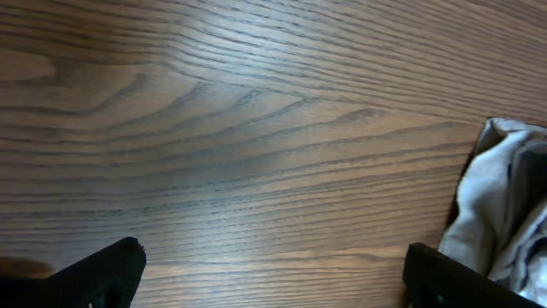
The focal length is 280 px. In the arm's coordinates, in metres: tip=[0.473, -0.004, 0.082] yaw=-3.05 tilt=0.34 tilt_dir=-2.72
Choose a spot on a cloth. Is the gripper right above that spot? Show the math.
Cloth: pixel (494, 238)
Going straight down, the gripper lands at: (228, 162)
Gap right in the image: about 0.265 m
Gap up in the image: about -0.109 m
Image right, in the arm's axes = (cos(yaw), sin(yaw)) = (cos(-3.05), sin(-3.05)) = (-0.996, -0.091)
Image up, in the arm's axes = (-sin(yaw), cos(yaw)) = (0.091, -0.996)
Move = gap right * image right + gap up * image up = 0.265 * (-0.996, -0.091) + (-0.109) * (0.091, -0.996) = (-0.274, 0.084) m
New position = tip + move = (0.473, -0.004) + (-0.274, 0.084) = (0.199, 0.080) m
Distance to move = sqrt((-0.274)^2 + 0.084^2) = 0.287 m
Lined up (within 0.02 m)? 0.287 >= 0.02, so no
